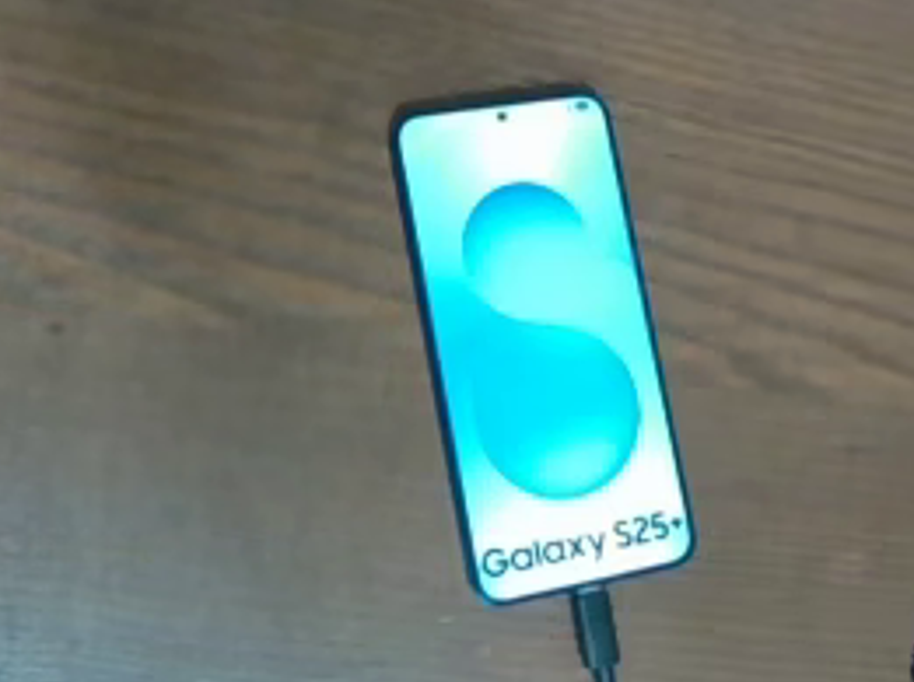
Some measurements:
Measured along its longest side, the phone is about 16.0 centimetres.
From where the picture was taken, the phone is about 35.8 centimetres away.
The width across the phone works out to 7.4 centimetres.
